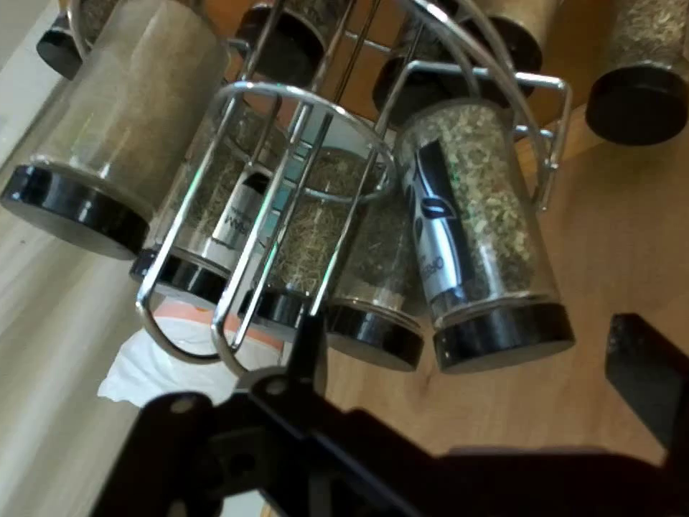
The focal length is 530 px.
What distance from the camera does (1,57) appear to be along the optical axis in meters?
1.572

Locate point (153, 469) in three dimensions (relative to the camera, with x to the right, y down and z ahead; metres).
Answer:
(-0.032, 0.036, 0.091)

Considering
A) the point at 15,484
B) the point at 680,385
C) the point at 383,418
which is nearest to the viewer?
the point at 680,385

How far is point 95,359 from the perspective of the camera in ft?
4.870

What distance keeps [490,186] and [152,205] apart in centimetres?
12.0

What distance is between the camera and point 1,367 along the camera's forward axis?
143.3 cm

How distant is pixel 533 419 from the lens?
0.278m

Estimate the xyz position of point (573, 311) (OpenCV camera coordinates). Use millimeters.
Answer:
(127, 30, 287)

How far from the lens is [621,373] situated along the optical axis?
14.9cm

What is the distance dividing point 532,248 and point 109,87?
0.156m

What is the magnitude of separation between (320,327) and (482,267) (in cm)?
5.6

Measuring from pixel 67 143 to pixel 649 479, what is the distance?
187 mm

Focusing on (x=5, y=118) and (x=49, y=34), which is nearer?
(x=49, y=34)

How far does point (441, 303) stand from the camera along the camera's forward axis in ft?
0.562

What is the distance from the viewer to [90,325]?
149.6 centimetres

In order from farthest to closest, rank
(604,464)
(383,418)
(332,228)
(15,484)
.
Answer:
(15,484)
(383,418)
(332,228)
(604,464)

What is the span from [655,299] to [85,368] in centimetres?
152.5

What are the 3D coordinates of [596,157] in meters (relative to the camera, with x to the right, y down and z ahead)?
(0.162, -0.065, 0.331)

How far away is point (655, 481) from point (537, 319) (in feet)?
0.273

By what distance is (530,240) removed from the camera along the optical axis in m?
0.170

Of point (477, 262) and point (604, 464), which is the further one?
point (477, 262)

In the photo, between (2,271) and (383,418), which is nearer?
(383,418)

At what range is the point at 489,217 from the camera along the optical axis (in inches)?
6.72
